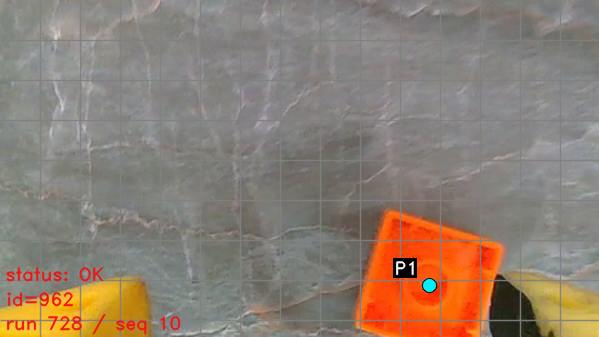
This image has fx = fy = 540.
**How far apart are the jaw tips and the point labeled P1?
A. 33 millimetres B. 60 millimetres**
B

